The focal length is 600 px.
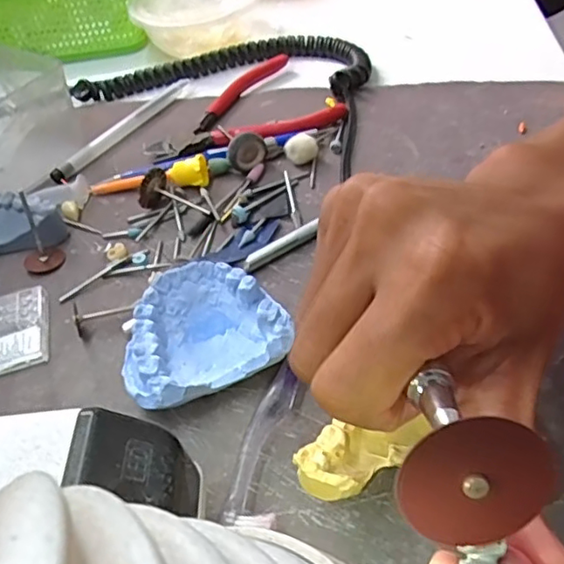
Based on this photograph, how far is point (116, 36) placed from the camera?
0.480m

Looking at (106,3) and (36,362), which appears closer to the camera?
(36,362)

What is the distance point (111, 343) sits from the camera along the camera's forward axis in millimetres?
281

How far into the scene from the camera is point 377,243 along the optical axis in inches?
6.45

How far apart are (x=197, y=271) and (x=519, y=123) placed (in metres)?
0.222

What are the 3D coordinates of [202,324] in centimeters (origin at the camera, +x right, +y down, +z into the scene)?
(-3.5, 1.9, 26.7)

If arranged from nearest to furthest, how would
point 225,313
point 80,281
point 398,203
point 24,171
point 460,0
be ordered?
1. point 398,203
2. point 225,313
3. point 80,281
4. point 24,171
5. point 460,0

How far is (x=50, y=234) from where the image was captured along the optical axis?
32.2 cm

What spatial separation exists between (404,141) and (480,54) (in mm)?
327

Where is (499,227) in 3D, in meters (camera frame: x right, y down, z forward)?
(0.064, -0.016, 0.174)

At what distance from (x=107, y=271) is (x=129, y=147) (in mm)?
118

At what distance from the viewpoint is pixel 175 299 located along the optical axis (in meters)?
0.265

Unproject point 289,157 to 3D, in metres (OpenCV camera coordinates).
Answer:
(0.005, -0.075, 0.355)

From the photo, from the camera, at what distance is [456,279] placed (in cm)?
14.9

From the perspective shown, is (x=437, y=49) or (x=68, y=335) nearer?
(x=68, y=335)

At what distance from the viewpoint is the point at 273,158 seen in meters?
0.364

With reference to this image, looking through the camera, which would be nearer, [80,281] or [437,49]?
[80,281]

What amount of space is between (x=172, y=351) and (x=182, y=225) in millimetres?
95

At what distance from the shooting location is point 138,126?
40.8cm

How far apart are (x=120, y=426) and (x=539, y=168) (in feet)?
0.571

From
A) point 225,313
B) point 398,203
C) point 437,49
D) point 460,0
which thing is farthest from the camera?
point 437,49

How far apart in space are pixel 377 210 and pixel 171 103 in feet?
0.988

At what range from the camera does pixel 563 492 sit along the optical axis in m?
0.208
